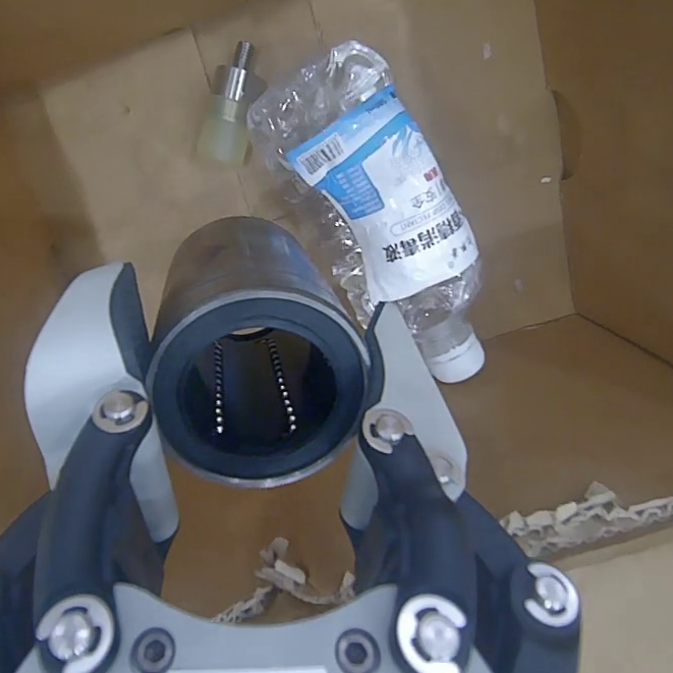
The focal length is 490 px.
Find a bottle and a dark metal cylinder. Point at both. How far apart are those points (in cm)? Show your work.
Bottle: pixel (375, 210), depth ≈ 22.0 cm
Dark metal cylinder: pixel (257, 378), depth ≈ 12.4 cm
Gap across the image ≈ 8.1 cm
Depth gap = 22.0 − 12.4 = 9.6 cm
Distance = √(gap across the image² + depth gap²) = √(8.1² + 9.6²) = 12.6 cm
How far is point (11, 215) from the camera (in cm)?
24.1
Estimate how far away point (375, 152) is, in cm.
20.8
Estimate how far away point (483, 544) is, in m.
0.08
